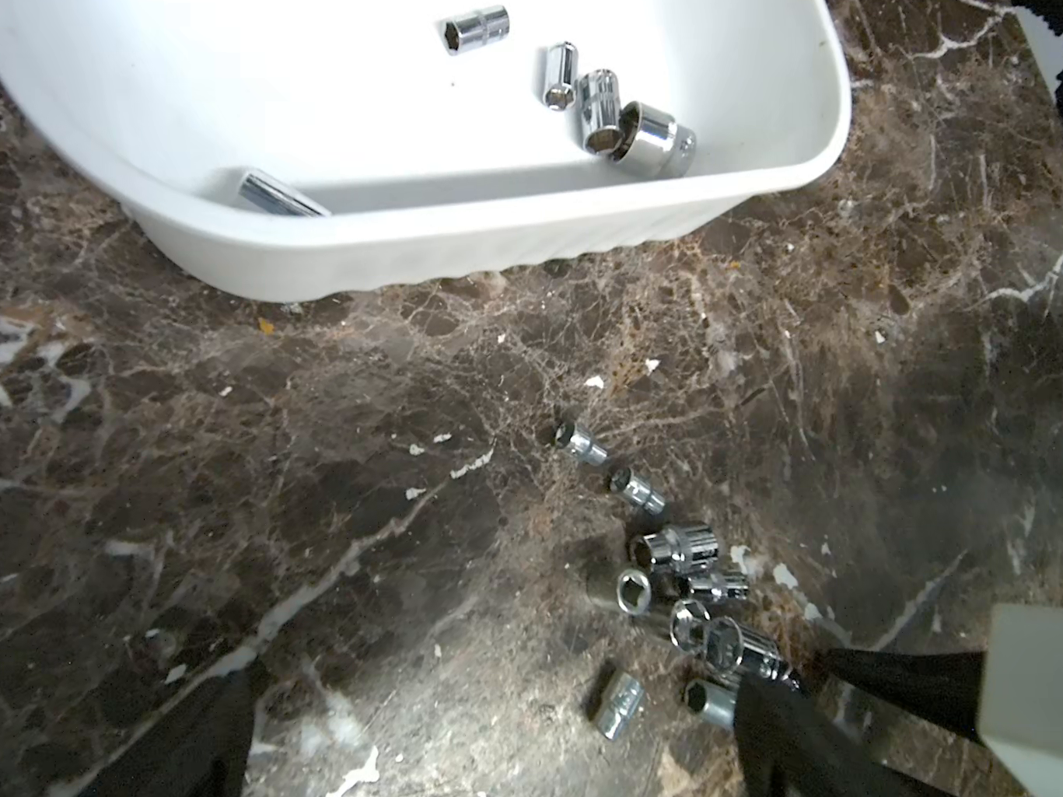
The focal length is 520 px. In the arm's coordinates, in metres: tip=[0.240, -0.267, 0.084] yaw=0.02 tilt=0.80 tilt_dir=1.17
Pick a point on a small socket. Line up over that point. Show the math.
Small socket: at (625, 482)
Spot straight below the gripper: (414, 642)
Gap right in the image ≈ 0.076 m
Gap up in the image ≈ 0.047 m
Image right, in the arm's axes = (cos(yaw), sin(yaw)) = (cos(0.02), sin(0.02)) = (1.000, 0.020)
Image up, in the arm's axes = (-sin(yaw), cos(yaw)) = (-0.020, 1.000)
Move = gap right × image right + gap up × image up = 0.076 × (1.000, 0.020) + 0.047 × (-0.020, 1.000) = (0.075, 0.049) m
Target = tip + move = (0.240, -0.267) + (0.075, 0.049) = (0.315, -0.218) m
Distance to move = √(0.075² + 0.049²) = 0.090 m
Lined up before the move (within 0.02 m)? 0.090 ≥ 0.02, so no
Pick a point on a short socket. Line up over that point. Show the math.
Short socket: at (599, 99)
Spot straight below the gripper: (414, 642)
Gap right in the image ≈ 0.060 m
Gap up in the image ≈ 0.183 m
Image right, in the arm's axes = (cos(yaw), sin(yaw)) = (cos(0.02), sin(0.02)) = (1.000, 0.020)
Image up, in the arm's axes = (-sin(yaw), cos(yaw)) = (-0.020, 1.000)
Move = gap right × image right + gap up × image up = 0.060 × (1.000, 0.020) + 0.183 × (-0.020, 1.000) = (0.056, 0.184) m
Target = tip + move = (0.240, -0.267) + (0.056, 0.184) = (0.296, -0.083) m
Distance to move = √(0.056² + 0.184²) = 0.192 m
Lined up before the move (within 0.02 m)? 0.192 ≥ 0.02, so no
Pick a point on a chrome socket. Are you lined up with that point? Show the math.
Chrome socket: at (475, 28)
Spot straight below the gripper: (414, 642)
Gap right in the image ≈ 0.012 m
Gap up in the image ≈ 0.205 m
Image right, in the arm's axes = (cos(yaw), sin(yaw)) = (cos(0.02), sin(0.02)) = (1.000, 0.020)
Image up, in the arm's axes = (-sin(yaw), cos(yaw)) = (-0.020, 1.000)
Move = gap right × image right + gap up × image up = 0.012 × (1.000, 0.020) + 0.205 × (-0.020, 1.000) = (0.008, 0.205) m
Target = tip + move = (0.240, -0.267) + (0.008, 0.205) = (0.248, -0.062) m
Distance to move = √(0.008² + 0.205²) = 0.205 m
Lined up (within 0.02 m)? 0.205 ≥ 0.02, so no
